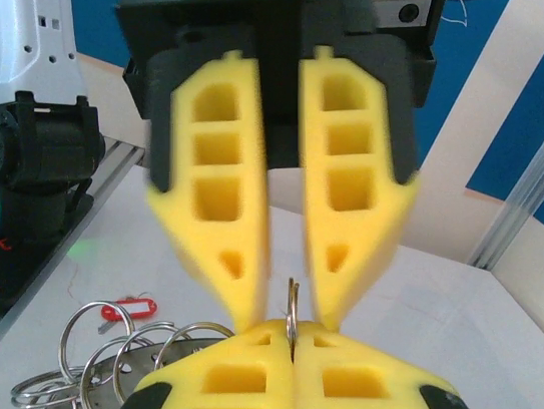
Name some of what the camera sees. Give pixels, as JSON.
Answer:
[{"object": "keyring", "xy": [291, 299]}]

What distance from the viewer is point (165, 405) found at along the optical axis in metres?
0.06

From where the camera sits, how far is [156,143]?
9.4 cm

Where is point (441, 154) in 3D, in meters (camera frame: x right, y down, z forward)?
(0.322, -0.094, 0.732)

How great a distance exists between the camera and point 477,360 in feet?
1.63

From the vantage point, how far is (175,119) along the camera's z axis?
0.10 m

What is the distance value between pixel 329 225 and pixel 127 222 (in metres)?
0.46

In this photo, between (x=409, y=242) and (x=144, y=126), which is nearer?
(x=144, y=126)

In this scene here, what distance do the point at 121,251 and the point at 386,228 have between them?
414 mm

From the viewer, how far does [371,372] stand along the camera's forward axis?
7.0cm

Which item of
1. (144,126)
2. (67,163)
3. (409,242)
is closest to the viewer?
(67,163)

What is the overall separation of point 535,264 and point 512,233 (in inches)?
3.44

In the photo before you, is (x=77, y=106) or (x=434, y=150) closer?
(x=77, y=106)

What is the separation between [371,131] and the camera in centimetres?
9.3

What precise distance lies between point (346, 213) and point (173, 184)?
3.9 cm

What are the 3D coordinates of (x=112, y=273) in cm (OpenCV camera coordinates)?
(-16.4, 7.1, 41.4)

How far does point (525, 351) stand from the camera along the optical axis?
1.825ft

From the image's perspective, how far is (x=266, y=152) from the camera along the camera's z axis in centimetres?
15.1
